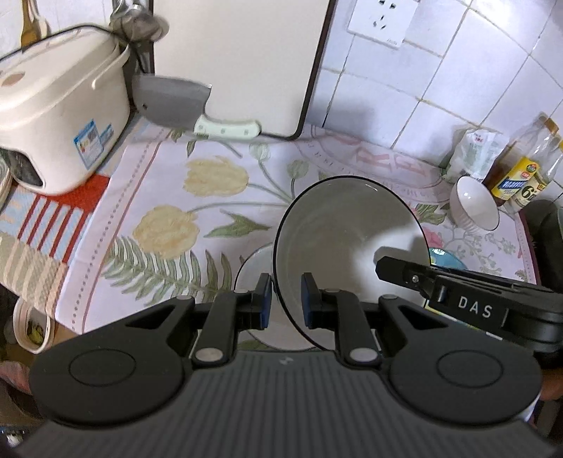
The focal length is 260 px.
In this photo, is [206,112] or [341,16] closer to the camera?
[341,16]

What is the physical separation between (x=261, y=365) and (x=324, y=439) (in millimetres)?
25

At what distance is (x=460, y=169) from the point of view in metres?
0.440

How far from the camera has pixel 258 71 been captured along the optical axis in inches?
14.03

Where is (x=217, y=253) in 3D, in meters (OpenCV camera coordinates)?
(-0.085, 0.046, 0.329)

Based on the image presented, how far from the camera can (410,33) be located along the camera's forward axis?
0.956 feet

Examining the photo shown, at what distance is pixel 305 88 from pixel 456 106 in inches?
11.28

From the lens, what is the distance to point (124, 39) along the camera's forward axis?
278 millimetres

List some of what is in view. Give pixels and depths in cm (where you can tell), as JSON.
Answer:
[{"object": "small white bowl", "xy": [473, 204], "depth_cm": 42.1}, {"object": "cutting board", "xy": [239, 59], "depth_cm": 34.3}, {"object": "cream rice cooker", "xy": [56, 105]}, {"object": "white plate", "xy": [253, 267]}, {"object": "cleaver", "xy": [175, 102], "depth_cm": 39.5}]

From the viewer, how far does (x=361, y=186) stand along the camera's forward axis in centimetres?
17.0

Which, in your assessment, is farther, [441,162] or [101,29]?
[441,162]

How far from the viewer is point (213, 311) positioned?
0.270ft

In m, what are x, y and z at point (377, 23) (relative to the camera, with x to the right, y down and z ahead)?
(0.138, -0.284, 0.288)

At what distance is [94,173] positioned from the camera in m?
0.356

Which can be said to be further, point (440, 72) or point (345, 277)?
point (440, 72)

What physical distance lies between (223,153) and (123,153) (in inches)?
6.95

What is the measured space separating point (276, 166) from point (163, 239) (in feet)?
0.676

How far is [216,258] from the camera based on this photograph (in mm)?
325
